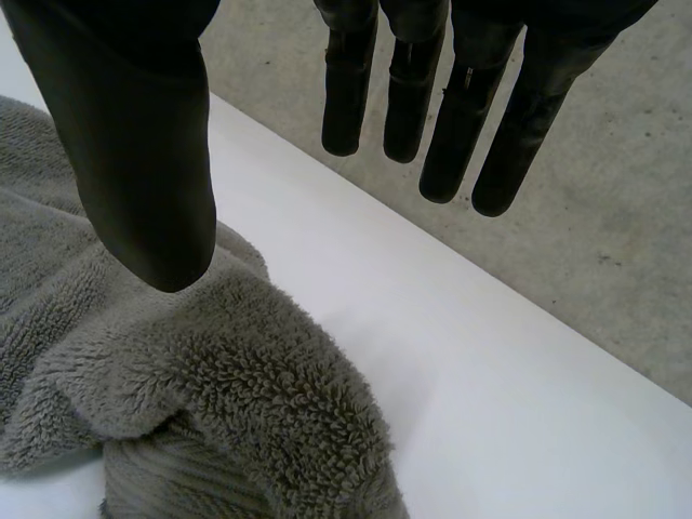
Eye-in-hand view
Now find how far point (571,144) is from point (611,304).
Options: 226 mm | 114 mm
226 mm
Now find how far point (581,180) is from point (374,357).
Options: 953 mm | 1456 mm | 624 mm | 408 mm
408 mm
Now find how far point (664,355) is from point (373,69).
Options: 5829 mm | 1252 mm | 2702 mm | 580 mm
580 mm
depth check: point (582,229) beyond point (374,357)?
Options: Yes | No
Yes
What's the depth to point (664,355)?
Options: 321 mm | 567 mm | 103 mm | 182 mm
567 mm
